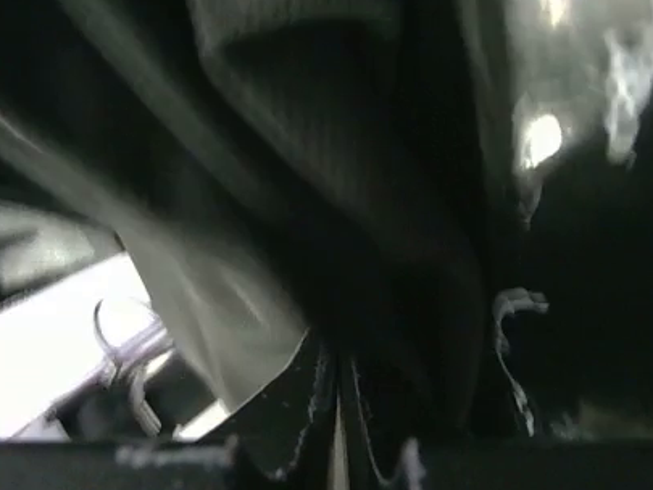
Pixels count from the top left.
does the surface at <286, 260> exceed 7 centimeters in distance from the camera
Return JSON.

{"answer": true}

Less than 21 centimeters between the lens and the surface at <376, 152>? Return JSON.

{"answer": true}

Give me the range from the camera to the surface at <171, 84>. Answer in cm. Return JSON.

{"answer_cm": 11.6}

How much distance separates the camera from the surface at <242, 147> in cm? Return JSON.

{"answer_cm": 11.5}

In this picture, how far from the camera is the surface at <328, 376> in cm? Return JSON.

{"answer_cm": 10.4}

